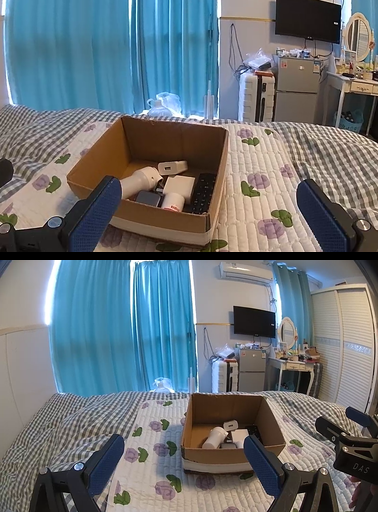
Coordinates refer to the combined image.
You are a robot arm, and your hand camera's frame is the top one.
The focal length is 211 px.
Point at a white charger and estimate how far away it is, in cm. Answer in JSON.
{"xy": [170, 168], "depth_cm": 37.5}
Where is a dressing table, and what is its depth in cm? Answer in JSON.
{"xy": [364, 90], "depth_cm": 152.9}
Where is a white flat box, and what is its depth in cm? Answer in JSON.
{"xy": [180, 185], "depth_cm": 35.4}
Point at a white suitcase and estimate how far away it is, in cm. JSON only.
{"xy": [256, 98], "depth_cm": 174.6}
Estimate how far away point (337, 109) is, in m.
1.803
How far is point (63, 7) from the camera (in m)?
1.003
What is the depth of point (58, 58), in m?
1.074
